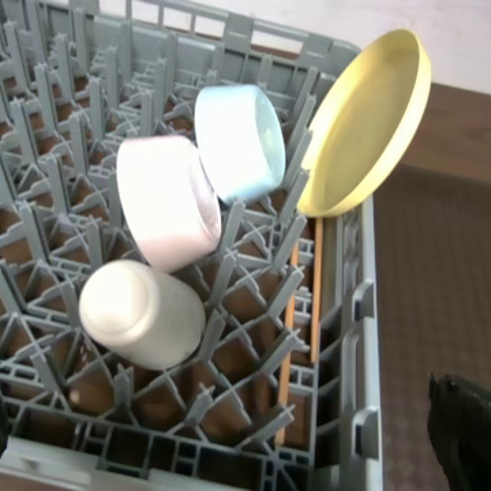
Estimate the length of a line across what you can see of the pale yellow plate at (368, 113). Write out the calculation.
True span ≈ 17.0 cm
Opposite edges: (310, 215), (416, 37)
Apparent span = √((416 − 310)² + (215 − 37)²) = 207 px
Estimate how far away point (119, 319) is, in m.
0.277
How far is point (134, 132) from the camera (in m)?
0.487
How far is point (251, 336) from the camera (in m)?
0.397
